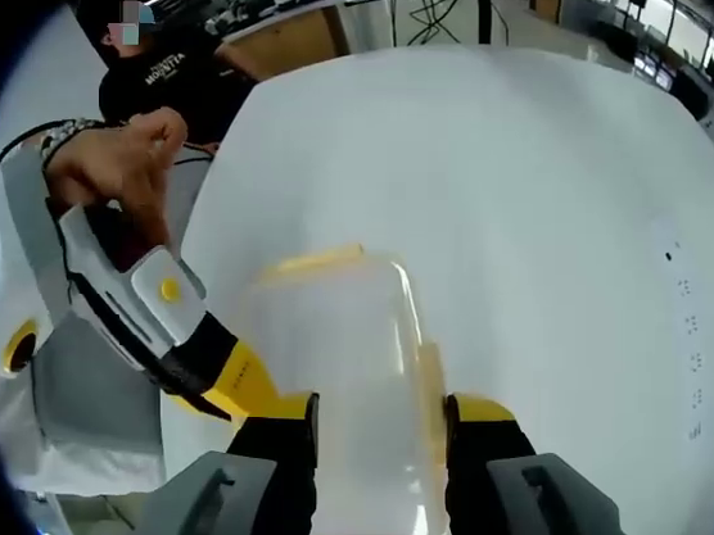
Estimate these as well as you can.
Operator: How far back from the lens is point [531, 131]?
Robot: 25.1 centimetres
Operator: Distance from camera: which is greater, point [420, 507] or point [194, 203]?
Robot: point [194, 203]
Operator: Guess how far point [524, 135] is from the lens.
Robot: 25.0 centimetres
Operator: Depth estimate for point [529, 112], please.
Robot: 26.5 centimetres
